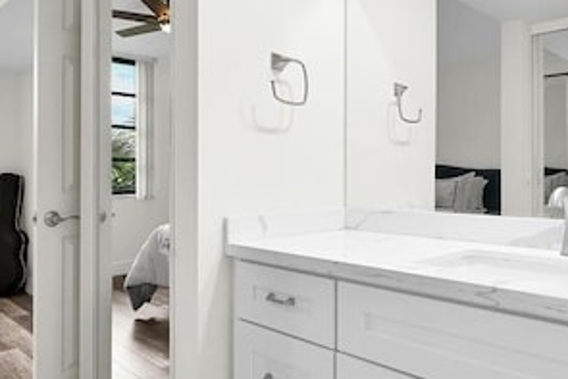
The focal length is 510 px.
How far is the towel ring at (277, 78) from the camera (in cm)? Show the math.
Edge pixels: (289, 56), (289, 106)
Real size ≈ 16.7 cm
Apparent size = 106 − 56 = 50 px
Distance = focal length × real size / apparent size = 510 × 16.7 / 50 = 170.3 cm
